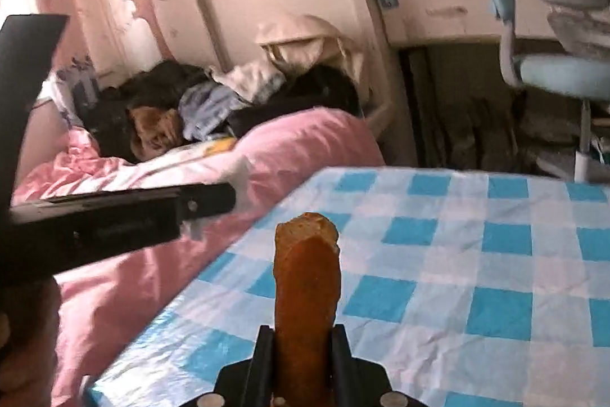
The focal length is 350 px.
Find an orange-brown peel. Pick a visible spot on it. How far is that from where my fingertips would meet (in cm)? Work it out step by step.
Where the fingertips would meet: pixel (305, 348), depth ≈ 12.9 cm
Orange-brown peel: pixel (306, 308), depth ≈ 11.1 cm
Forward = object depth - fingertip depth = 11.1 - 12.9 = -1.8 cm
Right of the fingertips ≈ 0.0 cm
Down from the fingertips ≈ -1.9 cm
Straight-line distance = √(forward² + right² + down²) = √((-1.8)² + 0.0² + (-1.9)²) = 2.6 cm
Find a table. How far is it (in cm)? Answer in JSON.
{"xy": [499, 303], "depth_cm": 25.8}
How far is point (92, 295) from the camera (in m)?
0.370
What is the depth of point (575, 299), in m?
0.227
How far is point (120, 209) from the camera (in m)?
0.104
